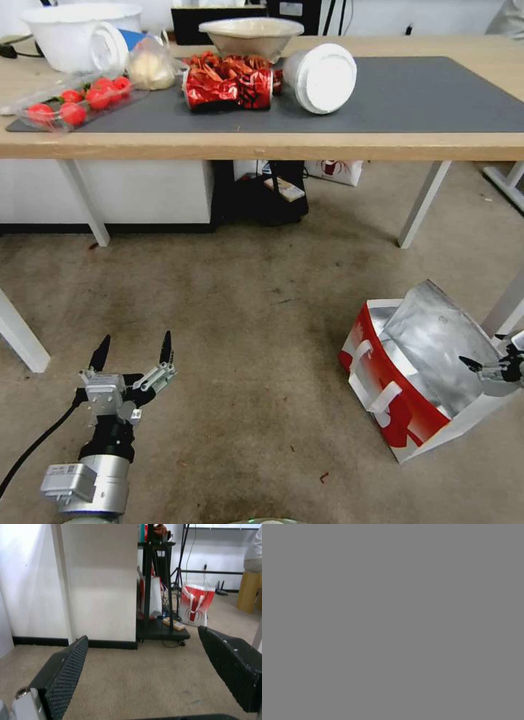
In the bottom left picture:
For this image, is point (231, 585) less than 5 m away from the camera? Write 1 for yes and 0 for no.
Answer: 1
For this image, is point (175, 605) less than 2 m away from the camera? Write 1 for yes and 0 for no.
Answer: 1
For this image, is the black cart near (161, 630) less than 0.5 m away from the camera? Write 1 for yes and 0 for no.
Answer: 0
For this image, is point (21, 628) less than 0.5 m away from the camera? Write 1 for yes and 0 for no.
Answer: 0
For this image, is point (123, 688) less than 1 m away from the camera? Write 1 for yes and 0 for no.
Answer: 1
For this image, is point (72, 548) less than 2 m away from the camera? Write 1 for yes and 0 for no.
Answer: 1
